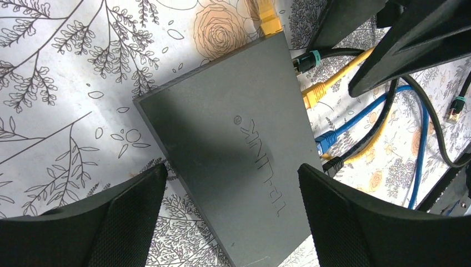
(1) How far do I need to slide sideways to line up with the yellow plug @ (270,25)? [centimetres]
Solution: Measured left/right from the fingertips, the yellow plug @ (270,25) sits 2.5 cm to the right.
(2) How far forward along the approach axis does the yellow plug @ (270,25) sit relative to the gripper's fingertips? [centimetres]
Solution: For the fingertips to be even with the yellow plug @ (270,25), the arm must advance 8.1 cm.
